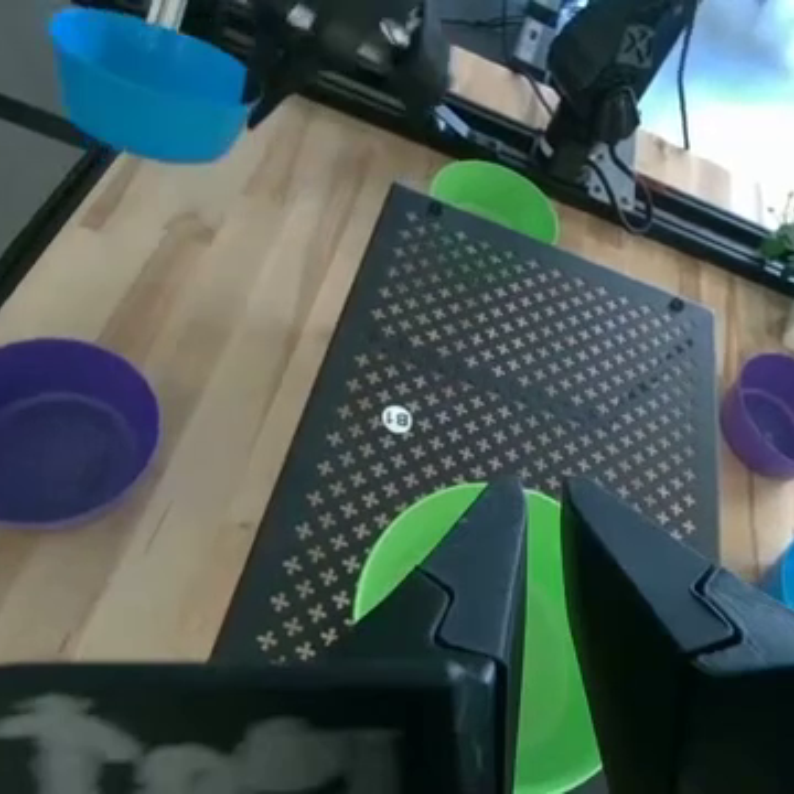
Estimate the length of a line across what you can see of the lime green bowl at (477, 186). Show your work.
Real size ≈ 11.4 cm
Opposite edges: (439, 170), (557, 217)
Size in the image = √((557 − 439)² + (217 − 170)²) = 127 px
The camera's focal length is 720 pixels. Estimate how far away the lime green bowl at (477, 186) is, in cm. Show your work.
Distance from the camera = focal length × real size ÷ size in the image = 720 × 11.4 ÷ 127 = 64.6 cm
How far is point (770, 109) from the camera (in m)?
2.958
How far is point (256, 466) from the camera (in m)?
0.478
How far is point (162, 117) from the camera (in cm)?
38.8
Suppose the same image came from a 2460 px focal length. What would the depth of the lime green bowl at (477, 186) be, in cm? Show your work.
Distance from the camera = focal length × real size ÷ size in the image = 2460 × 11.4 ÷ 127 = 220.8 cm
